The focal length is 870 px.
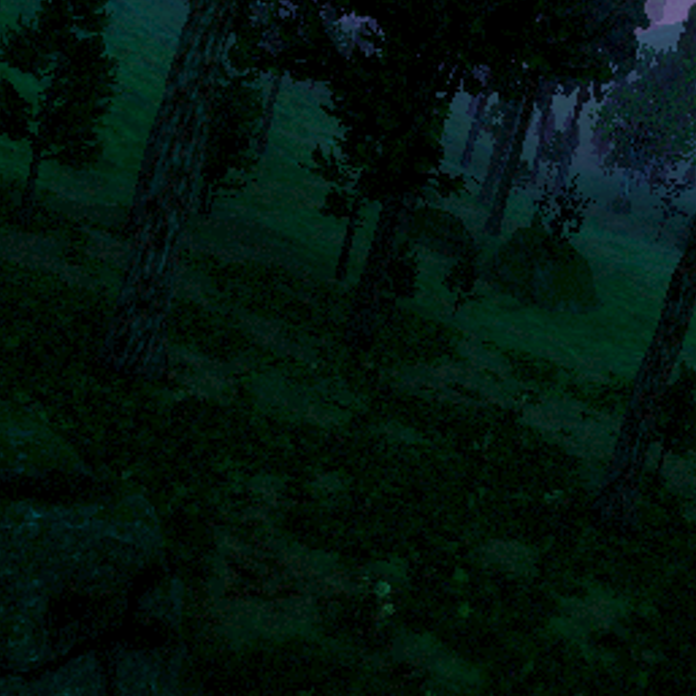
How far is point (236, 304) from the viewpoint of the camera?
1216 inches

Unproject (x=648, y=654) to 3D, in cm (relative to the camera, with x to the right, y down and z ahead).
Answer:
(477, 469, 1401)

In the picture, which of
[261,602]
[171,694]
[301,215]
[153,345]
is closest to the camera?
[171,694]

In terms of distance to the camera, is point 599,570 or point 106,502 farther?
point 599,570

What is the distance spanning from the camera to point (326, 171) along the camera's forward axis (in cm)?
3944

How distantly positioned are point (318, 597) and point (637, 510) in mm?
12320

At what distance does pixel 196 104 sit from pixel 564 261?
3635 cm

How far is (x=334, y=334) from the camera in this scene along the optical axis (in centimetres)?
3166

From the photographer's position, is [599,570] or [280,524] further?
[599,570]

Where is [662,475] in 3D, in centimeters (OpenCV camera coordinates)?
(981, 388, 2679)

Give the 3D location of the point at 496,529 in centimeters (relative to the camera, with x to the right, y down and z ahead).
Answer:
(302, 345, 1762)

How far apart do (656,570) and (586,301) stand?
33.0 meters

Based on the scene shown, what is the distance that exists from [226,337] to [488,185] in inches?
1954

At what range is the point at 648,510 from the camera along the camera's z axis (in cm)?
2267

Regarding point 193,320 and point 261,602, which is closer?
point 261,602

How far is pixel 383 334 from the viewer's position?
33872 millimetres

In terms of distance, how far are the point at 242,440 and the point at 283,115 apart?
6360cm

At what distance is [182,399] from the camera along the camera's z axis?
20.1 m

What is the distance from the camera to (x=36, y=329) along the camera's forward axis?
2177cm

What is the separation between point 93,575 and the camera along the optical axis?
28.2 feet

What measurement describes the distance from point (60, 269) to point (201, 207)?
670 inches

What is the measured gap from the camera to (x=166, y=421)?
18.5m

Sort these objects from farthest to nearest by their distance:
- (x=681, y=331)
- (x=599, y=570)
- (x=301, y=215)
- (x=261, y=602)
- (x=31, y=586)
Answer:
(x=301, y=215) > (x=681, y=331) > (x=599, y=570) > (x=261, y=602) > (x=31, y=586)
